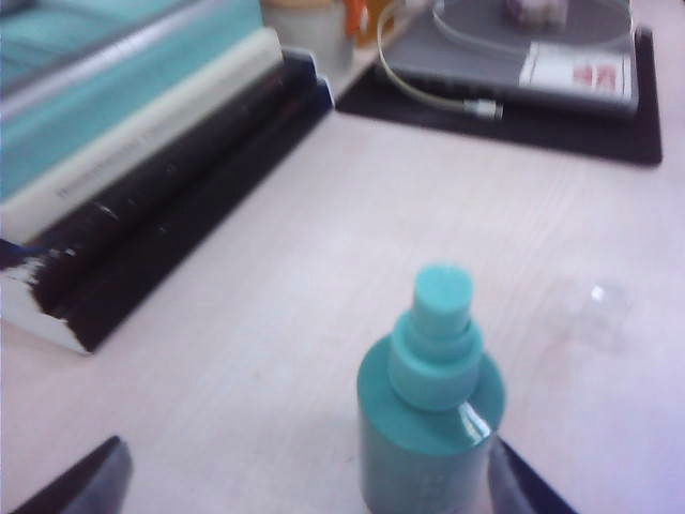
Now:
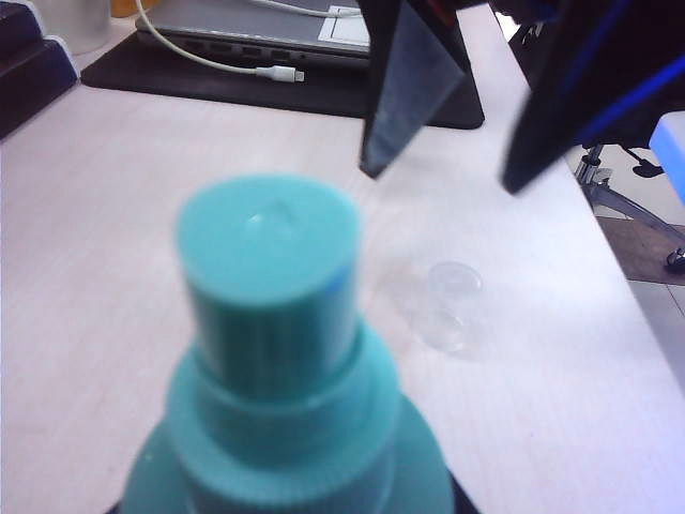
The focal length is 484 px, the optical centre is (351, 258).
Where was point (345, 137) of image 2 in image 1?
[533, 164]
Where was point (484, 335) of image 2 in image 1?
[628, 339]
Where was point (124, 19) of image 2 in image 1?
[364, 51]
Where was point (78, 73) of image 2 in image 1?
[333, 102]
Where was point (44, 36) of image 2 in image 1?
[317, 77]
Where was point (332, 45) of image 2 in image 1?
[530, 84]
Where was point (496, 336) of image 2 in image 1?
[637, 341]
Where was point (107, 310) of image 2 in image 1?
[367, 278]
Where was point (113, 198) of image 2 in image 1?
[364, 203]
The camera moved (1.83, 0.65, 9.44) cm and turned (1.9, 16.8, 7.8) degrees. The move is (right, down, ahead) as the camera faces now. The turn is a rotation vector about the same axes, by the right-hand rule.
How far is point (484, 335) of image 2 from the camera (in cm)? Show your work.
In image 1: (628, 339)
Lens distortion: small
Without the rotation = (628, 339) rotated by (-1.9, -16.8, -7.8) degrees = (472, 320)
Disparity in y = 320 - 335 = -15 px
Pixels from centre = 320 - 258 = 62 px
Depth = (focal length * move down - pixels from centre * move ahead) / disparity = (484 * 0.65 - 62 * 9.44) / (-15) = (314.6 - 585.28) / (-15) = -270.68 / (-15) = 18.0 cm
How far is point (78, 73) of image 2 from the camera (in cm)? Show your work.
In image 1: (333, 102)
Lens distortion: small
Without the rotation = (333, 102) rotated by (-1.9, -16.8, -7.8) degrees = (165, 125)
Disparity in x = 165 - 78 = 87 px
Pixels from centre = 165 - 351 = -186 px
Depth = (focal length * move right - pixels from centre * move ahead) / disparity = (484 * 1.83 - (-186) * 9.44) / 87 = (885.72 - (-1755.84)) / 87 = 2641.56 / 87 = 30.4 cm
